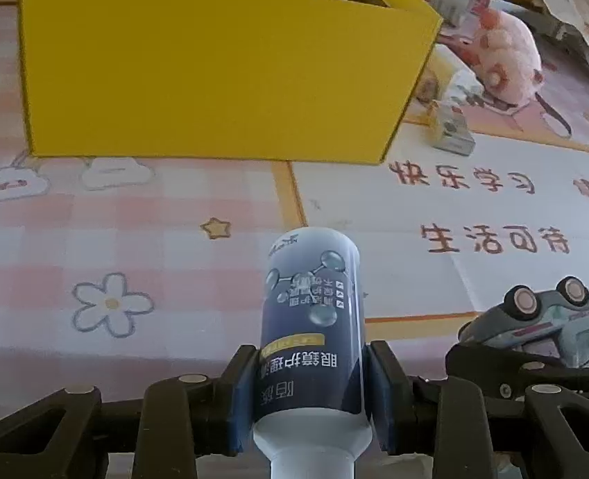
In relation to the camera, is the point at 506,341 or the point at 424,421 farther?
the point at 506,341

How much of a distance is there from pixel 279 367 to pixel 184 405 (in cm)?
4.5

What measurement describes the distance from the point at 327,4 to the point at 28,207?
0.20m

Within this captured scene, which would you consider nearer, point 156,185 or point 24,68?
point 24,68

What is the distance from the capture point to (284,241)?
170 mm

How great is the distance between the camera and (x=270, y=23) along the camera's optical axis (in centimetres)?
26.2

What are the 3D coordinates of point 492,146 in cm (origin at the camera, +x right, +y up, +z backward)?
(17.4, 8.2, -43.1)

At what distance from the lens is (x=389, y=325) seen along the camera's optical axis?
271 millimetres

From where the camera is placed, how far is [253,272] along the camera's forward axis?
10.81 inches

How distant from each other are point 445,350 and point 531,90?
0.34 m

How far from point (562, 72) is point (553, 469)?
0.72 m

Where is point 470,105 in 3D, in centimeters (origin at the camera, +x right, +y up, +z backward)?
(17.1, 13.1, -47.6)

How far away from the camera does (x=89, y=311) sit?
0.23 meters

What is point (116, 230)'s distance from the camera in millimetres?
270

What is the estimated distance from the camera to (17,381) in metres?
0.22

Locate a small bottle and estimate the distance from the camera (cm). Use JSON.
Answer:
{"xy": [313, 327], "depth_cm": 13.8}

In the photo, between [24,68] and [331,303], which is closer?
[331,303]

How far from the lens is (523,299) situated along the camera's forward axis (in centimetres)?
18.0
